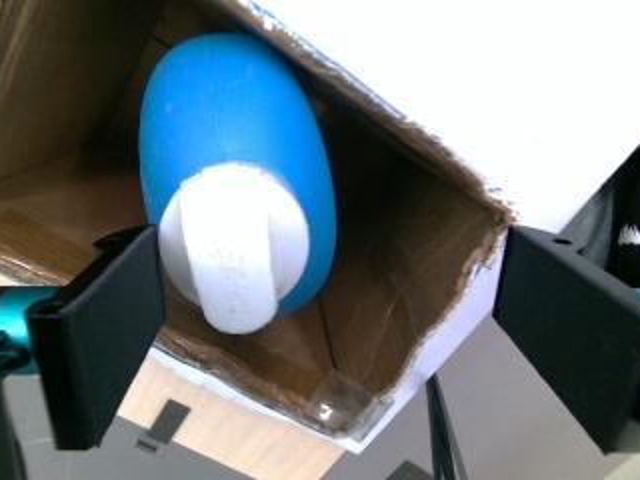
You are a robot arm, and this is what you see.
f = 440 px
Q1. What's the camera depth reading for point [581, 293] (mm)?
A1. 80mm

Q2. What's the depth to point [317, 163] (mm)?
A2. 132mm

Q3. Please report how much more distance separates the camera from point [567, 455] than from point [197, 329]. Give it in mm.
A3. 1235mm

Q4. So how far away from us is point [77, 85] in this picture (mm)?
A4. 175mm

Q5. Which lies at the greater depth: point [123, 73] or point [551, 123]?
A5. point [551, 123]

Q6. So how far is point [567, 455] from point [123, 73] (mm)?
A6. 1628mm

